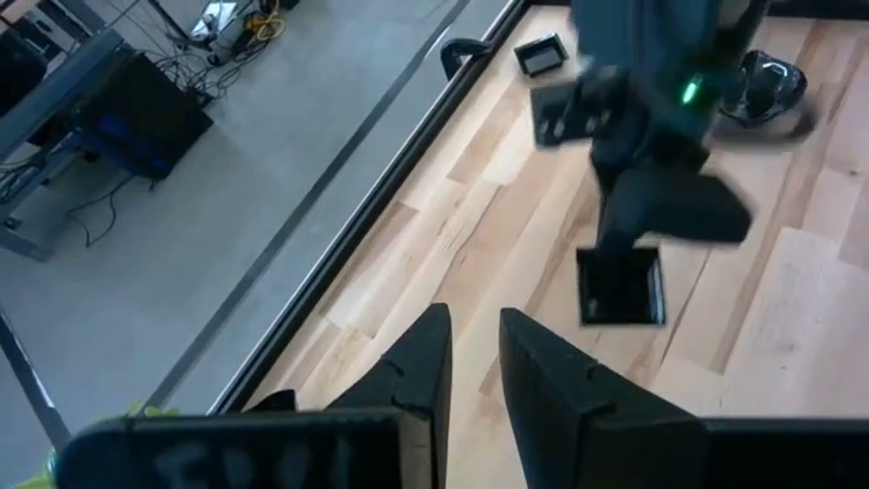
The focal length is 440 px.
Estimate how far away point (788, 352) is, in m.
0.349
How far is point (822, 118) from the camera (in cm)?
43.3
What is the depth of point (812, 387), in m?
0.332
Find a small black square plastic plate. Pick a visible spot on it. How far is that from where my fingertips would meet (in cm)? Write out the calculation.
Where the fingertips would meet: at (478, 325), depth ≈ 11.0 cm
Small black square plastic plate: at (541, 55), depth ≈ 60.2 cm
Forward = object depth − fingertip depth = 60.2 − 11.0 = 49.2 cm
Right of the fingertips ≈ 13.1 cm
Down from the fingertips ≈ -28.5 cm
Straight-line distance = √(forward² + right² + down²) = √(49.2² + 13.1² + (-28.5)²) = 58.3 cm
